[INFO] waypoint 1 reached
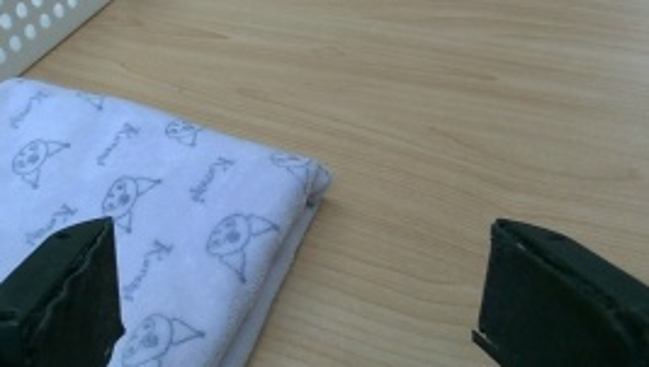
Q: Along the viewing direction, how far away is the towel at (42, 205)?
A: 22.3 cm.
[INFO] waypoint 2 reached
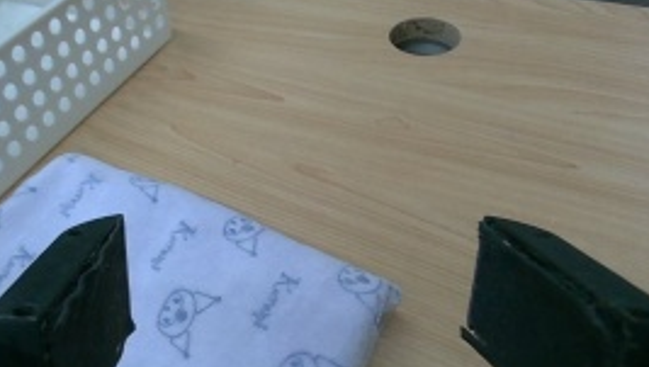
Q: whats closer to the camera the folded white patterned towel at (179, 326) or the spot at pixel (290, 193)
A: The folded white patterned towel at (179, 326).
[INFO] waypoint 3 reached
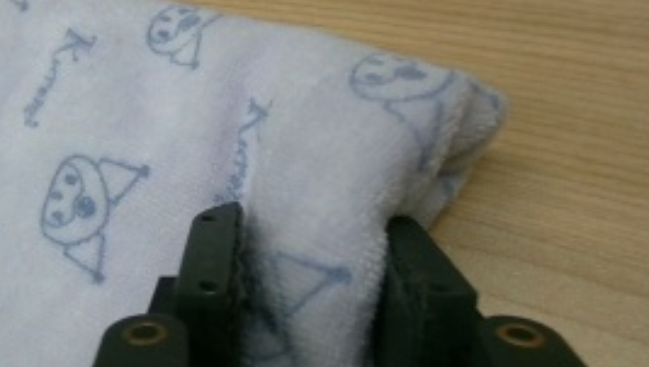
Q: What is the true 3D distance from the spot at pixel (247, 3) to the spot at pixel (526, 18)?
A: 7.8 cm.
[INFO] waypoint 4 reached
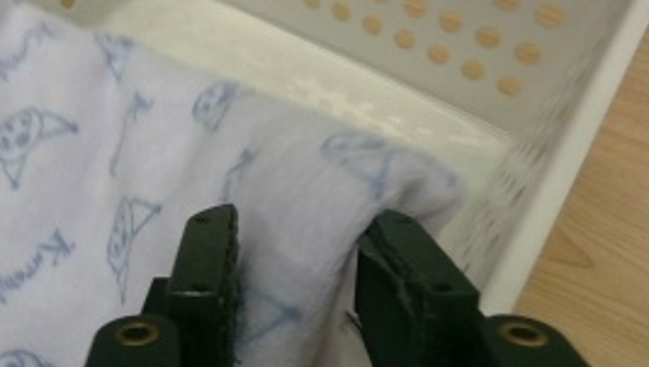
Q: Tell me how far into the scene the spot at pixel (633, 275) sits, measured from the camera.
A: 19.8 cm.
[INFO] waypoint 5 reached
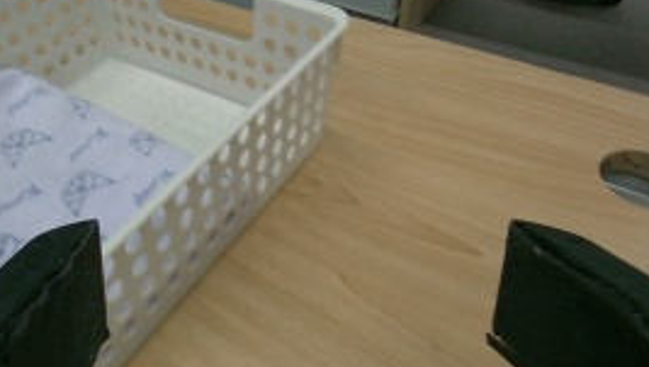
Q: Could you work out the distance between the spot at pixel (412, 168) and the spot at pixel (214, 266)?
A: 13.4 cm.
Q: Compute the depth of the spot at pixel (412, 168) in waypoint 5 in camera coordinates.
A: 32.9 cm.
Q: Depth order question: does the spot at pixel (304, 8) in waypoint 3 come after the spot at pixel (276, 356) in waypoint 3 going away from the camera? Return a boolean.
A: True
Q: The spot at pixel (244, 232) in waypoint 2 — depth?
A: 24.0 cm.
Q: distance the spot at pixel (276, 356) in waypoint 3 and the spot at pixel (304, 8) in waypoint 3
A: 11.3 cm.
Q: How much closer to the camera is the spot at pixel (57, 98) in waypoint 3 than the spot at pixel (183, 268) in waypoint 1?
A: 8.8 cm.
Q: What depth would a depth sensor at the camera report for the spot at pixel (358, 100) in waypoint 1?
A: 31.5 cm.
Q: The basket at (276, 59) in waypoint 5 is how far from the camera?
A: 32.6 cm.
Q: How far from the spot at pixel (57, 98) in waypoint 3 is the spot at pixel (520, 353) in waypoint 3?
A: 9.7 cm.
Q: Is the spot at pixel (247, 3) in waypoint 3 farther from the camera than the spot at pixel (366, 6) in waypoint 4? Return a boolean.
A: False
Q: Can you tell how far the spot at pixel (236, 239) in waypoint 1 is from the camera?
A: 19.9 cm.
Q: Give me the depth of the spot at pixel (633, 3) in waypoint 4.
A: 14.9 cm.
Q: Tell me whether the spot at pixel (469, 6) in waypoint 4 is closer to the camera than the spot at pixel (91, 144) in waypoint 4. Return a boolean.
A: False
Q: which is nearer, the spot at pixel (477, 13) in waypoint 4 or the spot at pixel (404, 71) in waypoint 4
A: The spot at pixel (477, 13) in waypoint 4.
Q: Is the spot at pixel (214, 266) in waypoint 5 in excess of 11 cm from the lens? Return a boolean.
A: True
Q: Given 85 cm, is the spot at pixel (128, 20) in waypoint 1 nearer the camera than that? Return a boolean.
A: True
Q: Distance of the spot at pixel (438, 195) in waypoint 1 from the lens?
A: 26.1 cm.
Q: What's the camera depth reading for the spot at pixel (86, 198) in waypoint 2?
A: 24.9 cm.
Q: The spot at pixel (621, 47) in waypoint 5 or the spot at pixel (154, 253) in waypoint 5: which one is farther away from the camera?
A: The spot at pixel (621, 47) in waypoint 5.
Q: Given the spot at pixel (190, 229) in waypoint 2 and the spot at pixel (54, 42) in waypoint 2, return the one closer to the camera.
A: The spot at pixel (190, 229) in waypoint 2.
